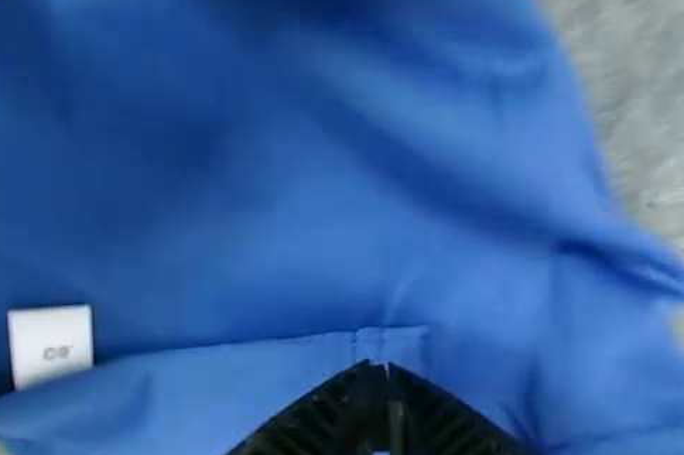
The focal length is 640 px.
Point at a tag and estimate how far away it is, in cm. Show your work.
Location: (50, 344)
Edges: (11, 350), (92, 344)
Apparent size = sqrt((92 - 11)^2 + (350 - 344)^2) = 81 px
Physical size: about 1.9 cm
Distance = focal length * physical size / apparent size = 640 * 1.9 / 81 = 15.0 cm
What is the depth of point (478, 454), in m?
0.10
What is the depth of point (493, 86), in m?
0.13
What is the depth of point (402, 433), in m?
0.12
